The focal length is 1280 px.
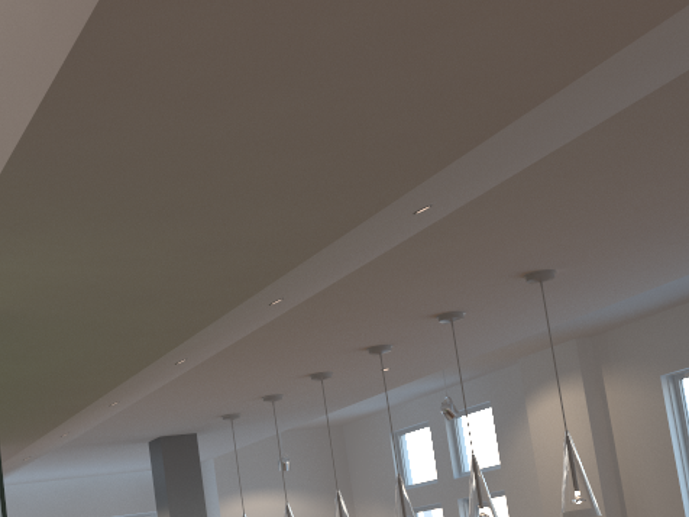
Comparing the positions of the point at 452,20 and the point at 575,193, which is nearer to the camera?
the point at 452,20

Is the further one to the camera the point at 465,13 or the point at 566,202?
the point at 566,202

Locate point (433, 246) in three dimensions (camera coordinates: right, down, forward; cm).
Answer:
(31, -4, 443)

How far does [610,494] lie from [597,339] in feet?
3.34

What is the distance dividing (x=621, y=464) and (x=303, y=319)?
360 centimetres

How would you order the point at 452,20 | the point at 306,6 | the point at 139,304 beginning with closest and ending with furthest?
the point at 306,6 < the point at 452,20 < the point at 139,304

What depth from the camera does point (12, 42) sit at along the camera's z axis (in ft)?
6.96

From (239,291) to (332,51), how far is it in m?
1.60

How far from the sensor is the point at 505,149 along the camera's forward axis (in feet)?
9.33

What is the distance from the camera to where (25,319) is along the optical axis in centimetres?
342

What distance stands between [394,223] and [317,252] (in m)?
0.32

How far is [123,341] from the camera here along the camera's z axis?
154 inches

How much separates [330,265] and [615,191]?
0.95 m

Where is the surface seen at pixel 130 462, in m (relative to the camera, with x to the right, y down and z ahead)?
(-1.76, 1.68, 10.49)

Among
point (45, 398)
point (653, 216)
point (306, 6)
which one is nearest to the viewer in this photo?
point (306, 6)

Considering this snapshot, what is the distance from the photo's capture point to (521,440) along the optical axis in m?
9.24

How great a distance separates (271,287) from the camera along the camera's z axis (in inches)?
140

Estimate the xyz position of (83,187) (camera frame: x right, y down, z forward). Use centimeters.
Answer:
(-48, -13, 240)

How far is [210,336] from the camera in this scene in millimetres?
4452

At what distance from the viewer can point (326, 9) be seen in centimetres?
179

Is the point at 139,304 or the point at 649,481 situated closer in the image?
the point at 139,304

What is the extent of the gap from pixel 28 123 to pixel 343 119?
1.75 feet

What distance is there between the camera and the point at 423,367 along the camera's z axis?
7.38m
